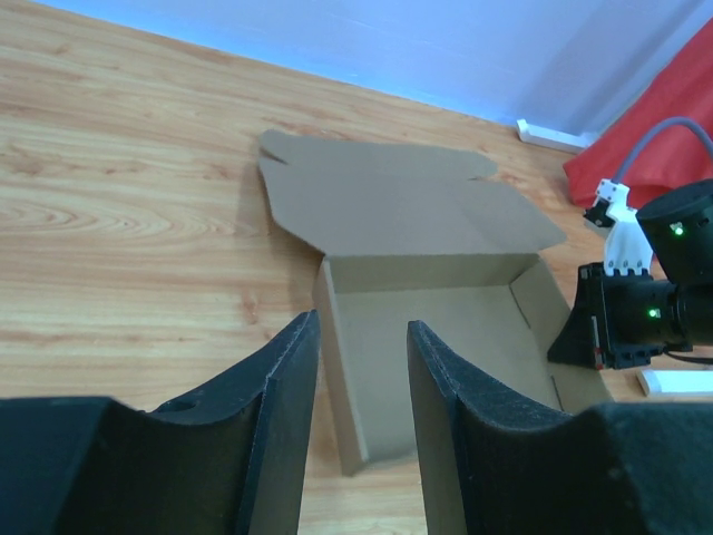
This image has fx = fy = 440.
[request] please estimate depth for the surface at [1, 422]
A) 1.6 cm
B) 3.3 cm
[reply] B)
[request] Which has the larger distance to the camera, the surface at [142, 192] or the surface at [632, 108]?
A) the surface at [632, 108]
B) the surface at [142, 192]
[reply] A)
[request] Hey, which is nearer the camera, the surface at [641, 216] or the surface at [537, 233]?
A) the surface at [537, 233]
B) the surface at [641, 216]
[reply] B)
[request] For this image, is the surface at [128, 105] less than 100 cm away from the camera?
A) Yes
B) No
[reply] A)
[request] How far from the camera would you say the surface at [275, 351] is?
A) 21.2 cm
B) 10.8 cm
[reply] B)
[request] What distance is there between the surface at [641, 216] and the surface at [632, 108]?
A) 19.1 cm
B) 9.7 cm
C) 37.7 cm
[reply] C)
